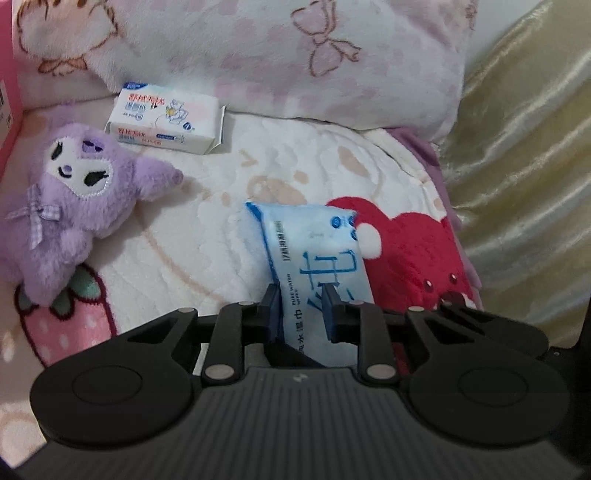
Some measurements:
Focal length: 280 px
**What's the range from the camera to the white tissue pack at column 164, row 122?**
16.0 centimetres.

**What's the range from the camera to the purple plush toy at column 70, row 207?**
9.9 centimetres.

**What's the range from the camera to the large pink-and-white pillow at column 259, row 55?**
18.3 centimetres.

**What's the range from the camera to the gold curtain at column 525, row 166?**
46.2 centimetres.

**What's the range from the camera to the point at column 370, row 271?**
20.9 centimetres.

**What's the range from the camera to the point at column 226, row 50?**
17.1 centimetres.

